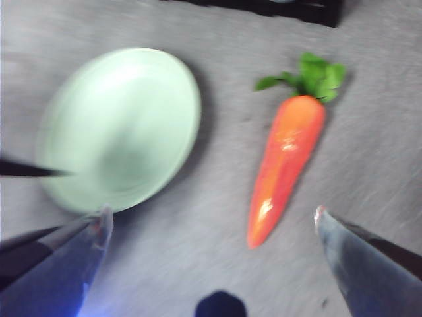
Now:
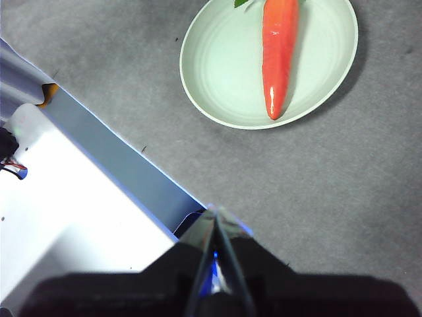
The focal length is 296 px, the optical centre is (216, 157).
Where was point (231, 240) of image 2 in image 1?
on the gripper
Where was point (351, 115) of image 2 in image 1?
[200, 189]
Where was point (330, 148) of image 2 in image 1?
[183, 225]
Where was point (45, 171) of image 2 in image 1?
out of view
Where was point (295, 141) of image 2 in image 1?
[152, 221]
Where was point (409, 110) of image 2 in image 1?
[248, 179]
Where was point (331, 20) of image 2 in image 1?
[177, 97]
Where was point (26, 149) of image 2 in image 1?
out of view
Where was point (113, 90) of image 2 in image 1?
out of view
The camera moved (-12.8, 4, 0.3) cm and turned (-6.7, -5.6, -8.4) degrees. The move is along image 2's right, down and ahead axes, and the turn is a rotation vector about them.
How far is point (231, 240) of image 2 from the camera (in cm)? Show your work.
Same point in image 1: it moves with the camera, so can't triangulate
Estimated depth ≈ 9.9 cm
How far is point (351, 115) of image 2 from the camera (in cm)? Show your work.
Same point in image 1: (200, 189)
Lens distortion: small
With the camera's turn undone = (200, 189) rotated by (6.7, 5.6, 8.4) degrees = (227, 154)
Parallax in x = 227 - 351 = -124 px
Pixels from centre = 227 - 216 = 11 px
Depth = (focal length * move right - pixels from centre * move ahead) / parallax = (296 * (-12.8) - 11 * 0.3) / (-124) = (-3788.8 - 3.3) / (-124) = -3792.1 / (-124) = 30.6 cm
